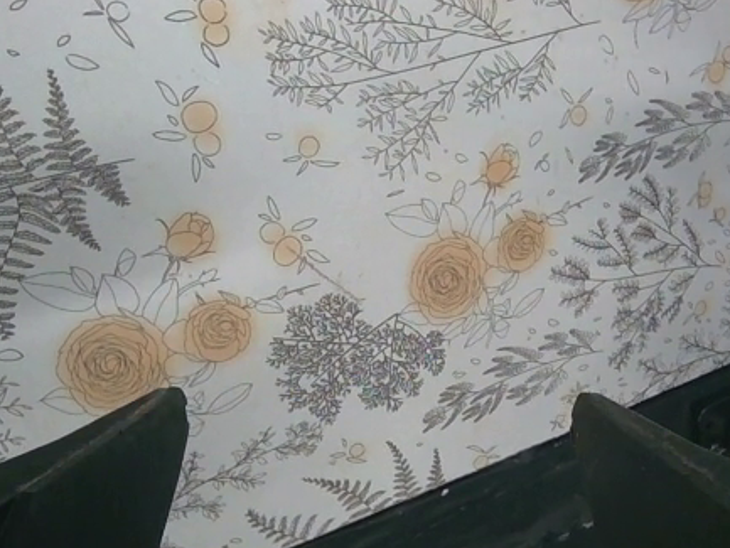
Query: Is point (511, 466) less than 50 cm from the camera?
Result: Yes.
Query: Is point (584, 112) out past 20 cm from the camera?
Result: Yes.
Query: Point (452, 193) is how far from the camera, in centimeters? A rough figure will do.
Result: About 29 cm.
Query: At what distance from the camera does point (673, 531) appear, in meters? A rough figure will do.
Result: About 0.09 m.
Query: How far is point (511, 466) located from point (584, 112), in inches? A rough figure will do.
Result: About 7 in.
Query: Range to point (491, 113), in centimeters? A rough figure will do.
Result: About 29 cm.
